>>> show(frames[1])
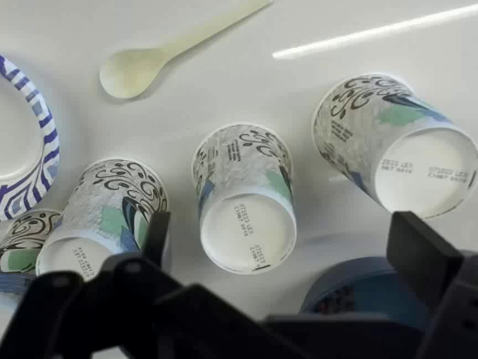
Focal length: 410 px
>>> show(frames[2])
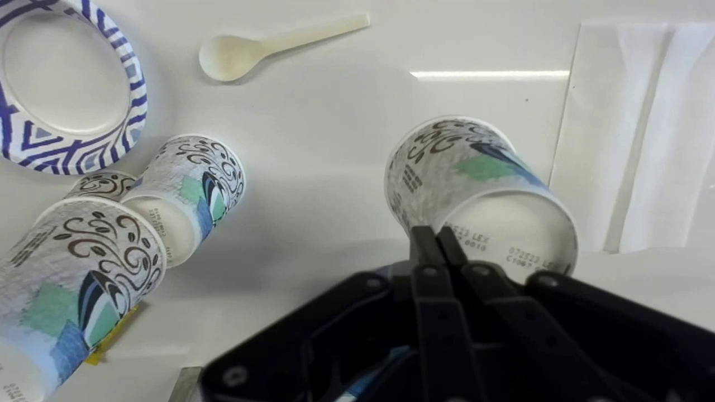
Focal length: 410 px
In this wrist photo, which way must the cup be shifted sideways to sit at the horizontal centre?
Right.
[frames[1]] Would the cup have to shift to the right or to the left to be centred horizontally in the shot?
Left.
